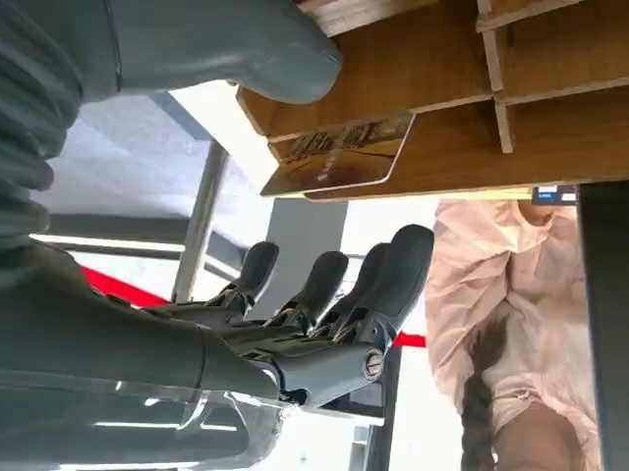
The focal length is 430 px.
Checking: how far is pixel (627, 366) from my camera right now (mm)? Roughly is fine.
113 millimetres
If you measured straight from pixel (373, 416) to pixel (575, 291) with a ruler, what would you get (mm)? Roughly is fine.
466 millimetres
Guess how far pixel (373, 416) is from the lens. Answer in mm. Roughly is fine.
881 millimetres
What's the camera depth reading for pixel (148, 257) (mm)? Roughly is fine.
2930 millimetres
